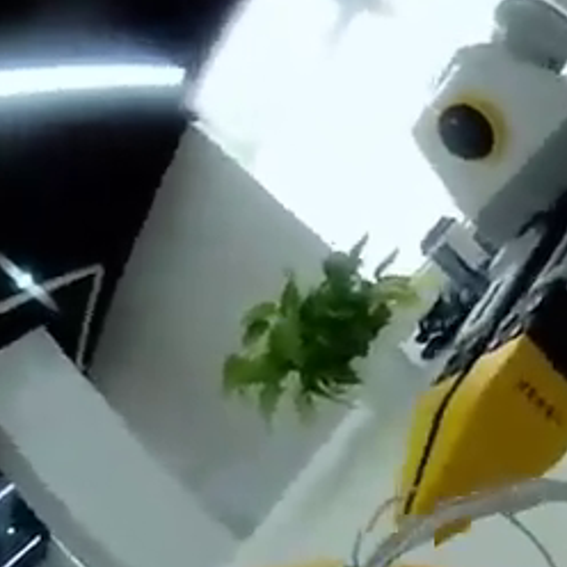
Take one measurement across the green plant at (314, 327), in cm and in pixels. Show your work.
Real span: about 38.1 cm
Endpoints: (262, 411), (363, 251)
Span in the image = sqrt((363 - 262)^2 + (411 - 251)^2) = 189 px
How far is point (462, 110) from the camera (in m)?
0.154
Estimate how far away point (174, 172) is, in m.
2.668
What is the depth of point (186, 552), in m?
2.438
